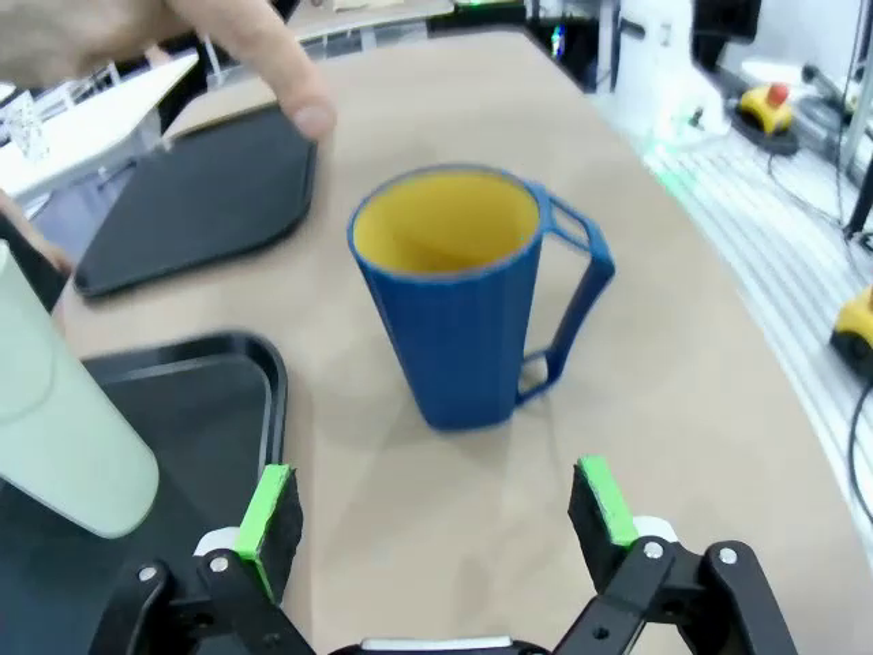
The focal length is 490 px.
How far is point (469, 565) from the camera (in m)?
0.21
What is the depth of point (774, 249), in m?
0.52
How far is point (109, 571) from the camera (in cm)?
21.5
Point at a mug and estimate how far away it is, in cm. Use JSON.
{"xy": [446, 238], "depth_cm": 23.7}
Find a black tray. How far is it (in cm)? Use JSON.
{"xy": [216, 198], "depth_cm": 46.1}
